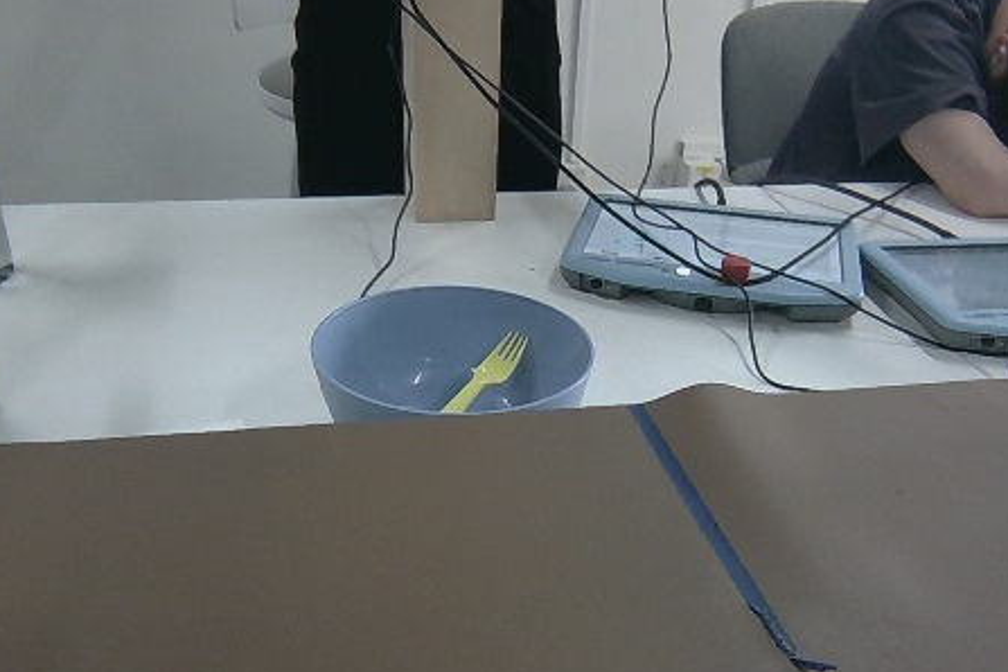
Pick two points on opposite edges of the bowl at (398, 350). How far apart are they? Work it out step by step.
True size ≈ 19.3 cm
Edges: (312, 358), (589, 342)
Size in the image = √((589 − 312)² + (358 − 342)²) = 277 px
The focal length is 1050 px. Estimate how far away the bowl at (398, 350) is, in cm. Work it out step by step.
Distance from the camera = focal length × true size / size in the image = 1050 × 19.3 / 277 = 73.2 cm
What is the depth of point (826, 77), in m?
1.491
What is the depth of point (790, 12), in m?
1.676
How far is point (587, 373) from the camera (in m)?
0.697
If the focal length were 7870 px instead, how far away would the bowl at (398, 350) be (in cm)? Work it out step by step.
Distance from the camera = focal length × true size / size in the image = 7870 × 19.3 / 277 = 548.3 cm
